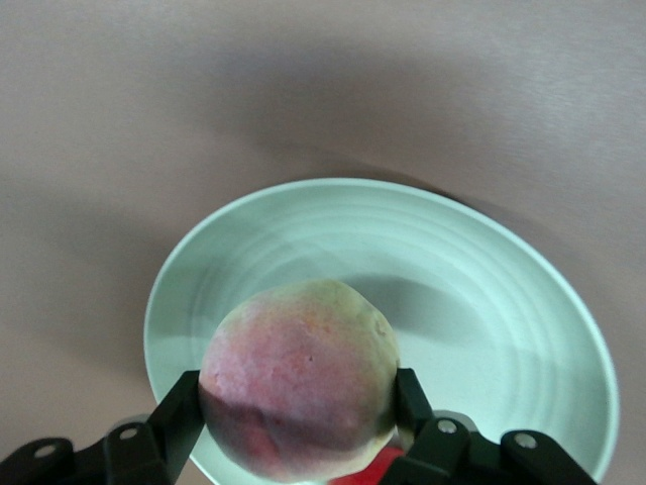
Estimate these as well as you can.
further back: the spot at (x=475, y=469) or the spot at (x=446, y=78)	the spot at (x=446, y=78)
lens-to-spot at (x=516, y=95) distance	5.7 in
the spot at (x=126, y=177) camera depth	7.8 in
distance camera to the spot at (x=285, y=182)	7.0 in
sensor-to-spot at (x=503, y=35) distance	5.4 in
